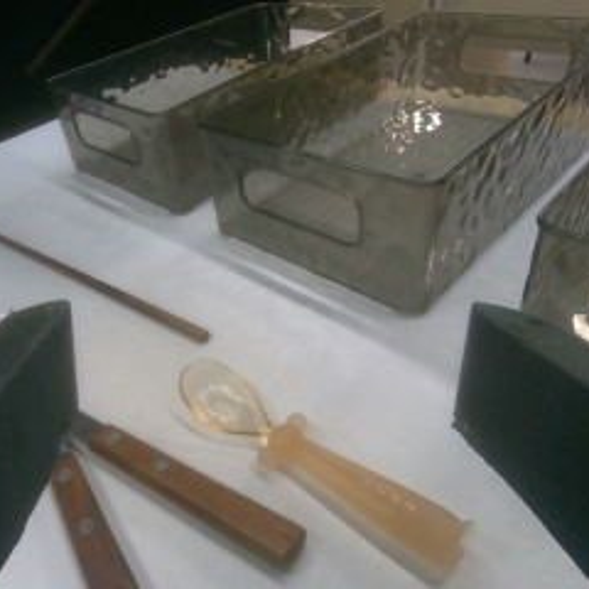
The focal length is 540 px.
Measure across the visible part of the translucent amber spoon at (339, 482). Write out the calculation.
Real size ≈ 13.8 cm
Edge pixels: (179, 378), (457, 558)
Size in pixels = √((457 − 179)² + (558 − 378)²) = 331 px
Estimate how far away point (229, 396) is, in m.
0.250
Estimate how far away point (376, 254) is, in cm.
26.3
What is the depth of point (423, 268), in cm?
25.3
